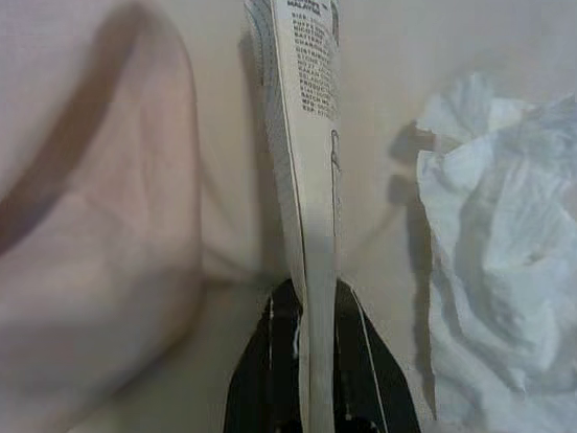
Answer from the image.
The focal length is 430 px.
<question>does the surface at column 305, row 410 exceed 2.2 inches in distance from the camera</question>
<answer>Yep.</answer>
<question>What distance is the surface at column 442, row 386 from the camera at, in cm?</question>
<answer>~9 centimetres.</answer>
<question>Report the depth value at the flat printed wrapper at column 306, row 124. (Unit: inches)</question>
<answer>~4 inches.</answer>
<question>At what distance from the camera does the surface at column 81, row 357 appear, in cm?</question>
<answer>~9 centimetres.</answer>
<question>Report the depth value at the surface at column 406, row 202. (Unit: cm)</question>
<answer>~11 centimetres.</answer>
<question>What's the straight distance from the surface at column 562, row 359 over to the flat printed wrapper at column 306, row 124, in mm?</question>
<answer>~71 millimetres.</answer>
